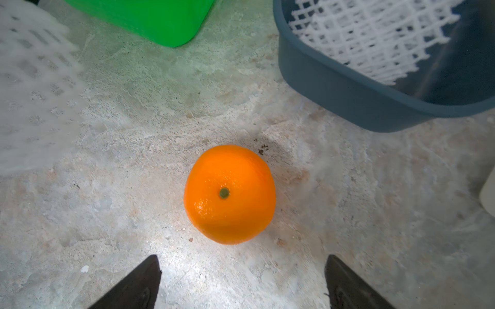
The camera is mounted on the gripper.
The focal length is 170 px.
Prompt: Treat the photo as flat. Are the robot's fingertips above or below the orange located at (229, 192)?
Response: below

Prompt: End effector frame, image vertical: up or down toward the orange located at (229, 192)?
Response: up

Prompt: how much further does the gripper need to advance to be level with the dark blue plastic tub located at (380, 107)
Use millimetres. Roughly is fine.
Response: approximately 70 millimetres

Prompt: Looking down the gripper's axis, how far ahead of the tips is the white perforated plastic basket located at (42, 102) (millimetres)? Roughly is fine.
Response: approximately 176 millimetres

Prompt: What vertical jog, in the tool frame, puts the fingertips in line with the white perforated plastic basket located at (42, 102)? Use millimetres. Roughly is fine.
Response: up: 54 millimetres

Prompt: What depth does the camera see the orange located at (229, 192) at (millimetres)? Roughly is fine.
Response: approximately 123 millimetres

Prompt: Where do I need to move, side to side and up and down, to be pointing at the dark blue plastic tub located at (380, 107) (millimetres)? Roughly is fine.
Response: right: 102 millimetres, then up: 65 millimetres

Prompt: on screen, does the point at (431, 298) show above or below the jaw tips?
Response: below

